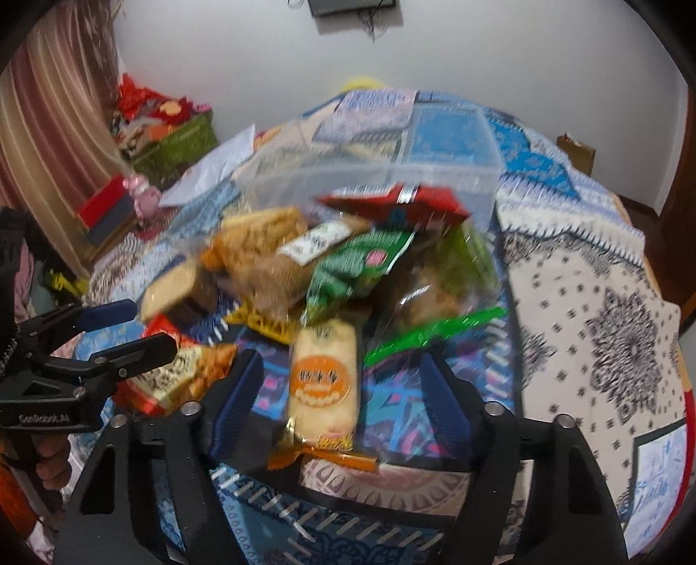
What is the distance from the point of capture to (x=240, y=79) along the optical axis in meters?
1.125

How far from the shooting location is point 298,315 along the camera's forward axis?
0.160 metres

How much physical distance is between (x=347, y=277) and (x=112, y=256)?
980mm

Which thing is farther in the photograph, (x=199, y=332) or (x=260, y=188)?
(x=260, y=188)

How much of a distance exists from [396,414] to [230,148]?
1.009 meters

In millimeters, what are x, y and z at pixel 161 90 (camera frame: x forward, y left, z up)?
(1173, 1252, 1385)

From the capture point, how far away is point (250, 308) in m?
0.183

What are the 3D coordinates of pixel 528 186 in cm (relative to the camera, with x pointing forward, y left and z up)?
(24.7, -22.6, 12.2)

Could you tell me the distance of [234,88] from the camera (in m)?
1.179

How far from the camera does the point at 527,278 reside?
0.174 metres

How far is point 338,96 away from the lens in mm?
549

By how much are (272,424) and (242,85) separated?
5.582 feet

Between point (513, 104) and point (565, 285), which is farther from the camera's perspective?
point (513, 104)

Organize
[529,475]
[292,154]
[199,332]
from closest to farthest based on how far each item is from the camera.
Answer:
1. [529,475]
2. [199,332]
3. [292,154]

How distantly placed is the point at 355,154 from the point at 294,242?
0.820 feet

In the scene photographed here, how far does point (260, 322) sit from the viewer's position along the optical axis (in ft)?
0.572

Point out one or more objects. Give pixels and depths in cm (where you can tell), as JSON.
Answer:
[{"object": "tan roll", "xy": [299, 257], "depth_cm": 17.0}, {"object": "red packet", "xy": [396, 204], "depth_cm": 14.1}, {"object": "green packet", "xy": [352, 270], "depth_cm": 12.9}, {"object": "clear plastic box", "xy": [383, 144]}, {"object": "green bin", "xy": [173, 144], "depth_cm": 113.7}]

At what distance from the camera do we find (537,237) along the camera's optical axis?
0.200 m
